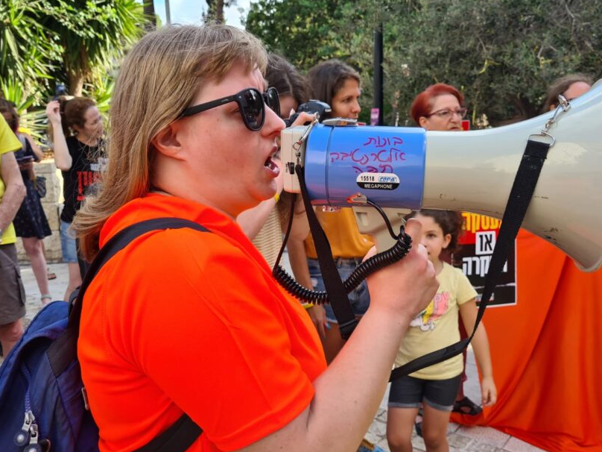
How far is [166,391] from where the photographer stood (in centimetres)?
88

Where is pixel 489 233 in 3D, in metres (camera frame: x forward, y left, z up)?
(3.45, -1.21, -0.05)

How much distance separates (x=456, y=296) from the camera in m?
2.73

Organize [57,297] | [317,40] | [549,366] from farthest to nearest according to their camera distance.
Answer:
[317,40]
[57,297]
[549,366]

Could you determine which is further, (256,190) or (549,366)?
(549,366)

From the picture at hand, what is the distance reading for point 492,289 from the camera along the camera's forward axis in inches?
51.6

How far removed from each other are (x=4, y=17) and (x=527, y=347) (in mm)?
9935

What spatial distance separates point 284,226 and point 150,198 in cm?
168

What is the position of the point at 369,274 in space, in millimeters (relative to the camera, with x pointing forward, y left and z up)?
(1173, -149, -105)

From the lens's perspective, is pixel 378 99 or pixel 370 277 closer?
pixel 370 277

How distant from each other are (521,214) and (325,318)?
78.3 inches

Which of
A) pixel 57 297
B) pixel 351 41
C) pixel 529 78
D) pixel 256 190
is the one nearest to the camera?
pixel 256 190

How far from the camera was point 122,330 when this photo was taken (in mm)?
890

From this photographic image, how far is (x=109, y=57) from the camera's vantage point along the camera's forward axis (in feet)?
37.4

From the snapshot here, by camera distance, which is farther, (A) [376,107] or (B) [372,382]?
(A) [376,107]

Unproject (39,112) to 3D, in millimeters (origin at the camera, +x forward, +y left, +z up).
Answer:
(10049, 4704, 2042)

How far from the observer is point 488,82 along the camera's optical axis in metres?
8.65

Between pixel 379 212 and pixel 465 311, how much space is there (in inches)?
68.4

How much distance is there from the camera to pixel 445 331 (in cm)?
265

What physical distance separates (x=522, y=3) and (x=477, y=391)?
6.47 m

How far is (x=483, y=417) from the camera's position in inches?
130

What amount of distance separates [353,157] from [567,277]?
2.44 m

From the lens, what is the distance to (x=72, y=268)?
4.96 m
